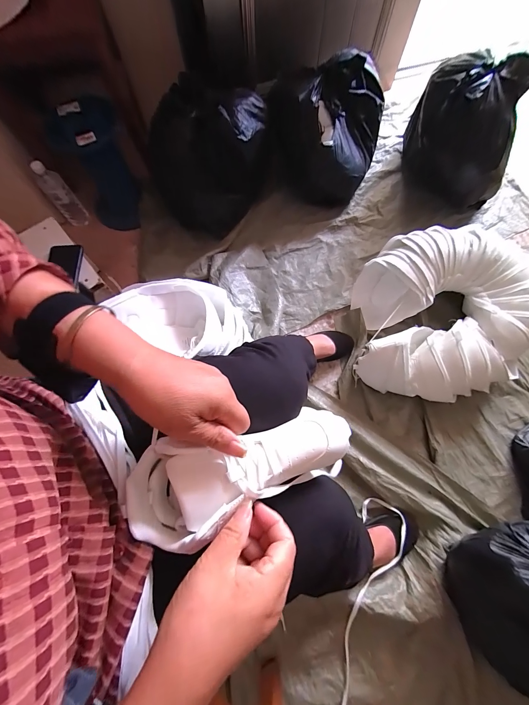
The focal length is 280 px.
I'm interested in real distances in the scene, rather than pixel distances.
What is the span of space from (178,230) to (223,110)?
37.2 centimetres

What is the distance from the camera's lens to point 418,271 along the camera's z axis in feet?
2.561

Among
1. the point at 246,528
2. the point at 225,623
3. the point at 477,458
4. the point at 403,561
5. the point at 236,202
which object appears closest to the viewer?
the point at 225,623

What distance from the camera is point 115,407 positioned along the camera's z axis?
13.48 inches

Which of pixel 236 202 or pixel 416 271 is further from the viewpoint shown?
pixel 236 202

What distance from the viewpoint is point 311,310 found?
894mm

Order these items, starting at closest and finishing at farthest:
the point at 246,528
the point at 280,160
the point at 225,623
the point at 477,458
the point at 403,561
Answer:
the point at 225,623, the point at 246,528, the point at 403,561, the point at 477,458, the point at 280,160

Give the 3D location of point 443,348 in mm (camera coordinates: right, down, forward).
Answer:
(452, -11, 710)

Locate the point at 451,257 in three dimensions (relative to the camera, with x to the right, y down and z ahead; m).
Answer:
(0.513, -0.260, 0.770)

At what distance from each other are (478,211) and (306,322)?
0.793 metres

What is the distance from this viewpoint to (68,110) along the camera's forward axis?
748mm

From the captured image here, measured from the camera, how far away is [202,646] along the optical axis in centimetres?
18.3

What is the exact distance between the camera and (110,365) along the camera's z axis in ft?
0.739

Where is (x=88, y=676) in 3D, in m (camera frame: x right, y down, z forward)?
(-0.125, 0.230, 0.200)

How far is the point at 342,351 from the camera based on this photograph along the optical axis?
0.842 metres

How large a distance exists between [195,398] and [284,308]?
0.682 m

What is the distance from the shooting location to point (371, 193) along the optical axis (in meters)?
1.057

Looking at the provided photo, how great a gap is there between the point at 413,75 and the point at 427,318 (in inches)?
47.47

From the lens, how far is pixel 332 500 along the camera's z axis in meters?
0.315

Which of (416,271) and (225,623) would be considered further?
(416,271)

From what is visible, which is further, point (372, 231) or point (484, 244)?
point (372, 231)

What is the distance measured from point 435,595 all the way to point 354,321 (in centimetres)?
67.0

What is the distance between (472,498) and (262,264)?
2.873ft
